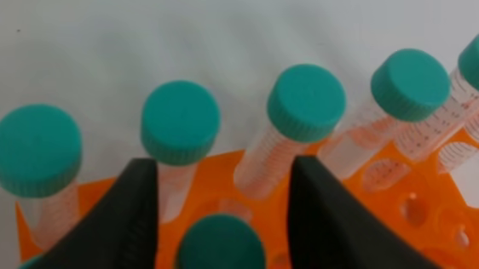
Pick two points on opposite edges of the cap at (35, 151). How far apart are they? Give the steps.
Actual size ≈ 2.1 cm
Opposite edges: (35, 105), (35, 197)
Apparent size = 197 - 105 = 92 px
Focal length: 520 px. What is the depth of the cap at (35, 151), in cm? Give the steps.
Distance from the camera = focal length × actual size / apparent size = 520 × 2.1 / 92 = 11.9 cm
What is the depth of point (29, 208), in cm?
13.1
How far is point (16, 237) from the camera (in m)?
0.208
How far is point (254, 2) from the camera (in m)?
0.308
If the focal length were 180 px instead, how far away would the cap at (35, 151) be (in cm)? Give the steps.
Distance from the camera = focal length × actual size / apparent size = 180 × 2.1 / 92 = 4.1 cm
